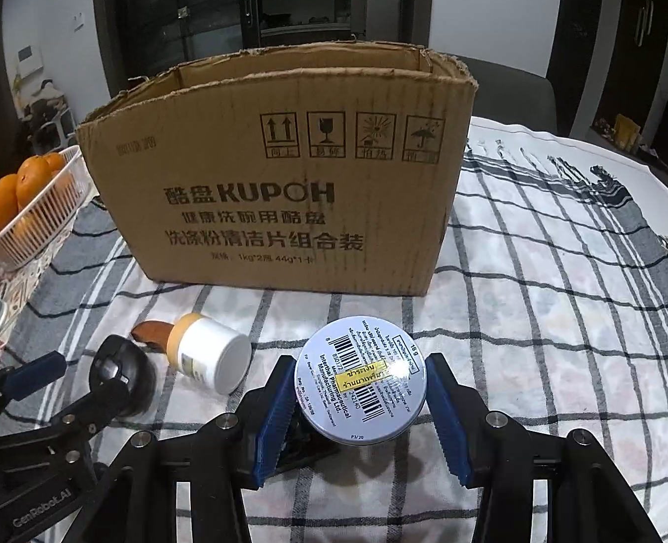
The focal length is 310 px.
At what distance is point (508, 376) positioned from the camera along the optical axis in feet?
0.545

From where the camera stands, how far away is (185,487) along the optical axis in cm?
13.1

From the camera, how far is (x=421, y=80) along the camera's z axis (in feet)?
0.326

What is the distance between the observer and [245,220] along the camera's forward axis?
16.9 centimetres

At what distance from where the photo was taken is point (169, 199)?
160 millimetres

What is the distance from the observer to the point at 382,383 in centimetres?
10.1

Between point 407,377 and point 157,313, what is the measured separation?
0.661 feet

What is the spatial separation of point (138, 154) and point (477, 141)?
43.5 cm

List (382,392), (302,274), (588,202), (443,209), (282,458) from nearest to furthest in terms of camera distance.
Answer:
(382,392), (282,458), (443,209), (302,274), (588,202)

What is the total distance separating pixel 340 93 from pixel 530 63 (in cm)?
147.2

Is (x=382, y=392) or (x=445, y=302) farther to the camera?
(x=445, y=302)

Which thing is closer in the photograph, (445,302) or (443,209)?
(443,209)

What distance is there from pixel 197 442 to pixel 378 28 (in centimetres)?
159.8

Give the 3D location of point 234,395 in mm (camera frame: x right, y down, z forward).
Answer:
(-63, 76, 172)

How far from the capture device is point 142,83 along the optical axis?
0.590 ft

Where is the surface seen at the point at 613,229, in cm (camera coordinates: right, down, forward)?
(34.8, -5.8, 26.1)

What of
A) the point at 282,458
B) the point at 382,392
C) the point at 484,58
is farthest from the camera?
the point at 484,58

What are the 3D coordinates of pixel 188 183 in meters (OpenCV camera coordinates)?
(-0.080, -0.048, 0.150)

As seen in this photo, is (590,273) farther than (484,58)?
No

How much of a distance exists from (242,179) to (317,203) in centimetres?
4.1

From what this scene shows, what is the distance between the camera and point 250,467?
0.060m

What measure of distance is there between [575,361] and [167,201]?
0.971 feet

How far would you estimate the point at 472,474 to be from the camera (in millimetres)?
54
